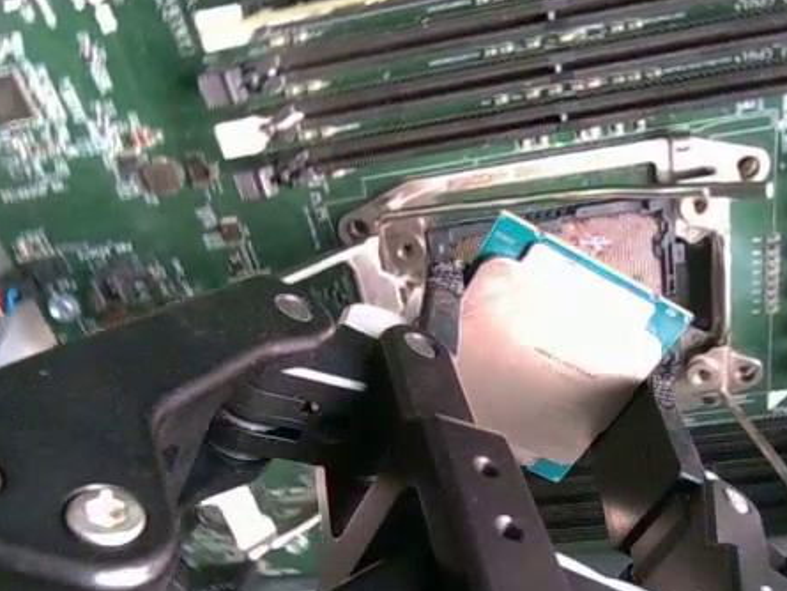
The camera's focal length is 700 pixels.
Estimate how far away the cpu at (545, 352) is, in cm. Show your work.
Physical size ≈ 4.1 cm
Edge pixels: (463, 304), (627, 401)
Apparent size = √((627 - 463)² + (401 - 304)²) = 191 px
Distance from the camera = focal length · physical size / apparent size = 700 · 4.1 / 191 = 15.0 cm
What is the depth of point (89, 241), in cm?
18.1
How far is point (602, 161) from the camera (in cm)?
16.1
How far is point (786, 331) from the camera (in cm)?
18.3
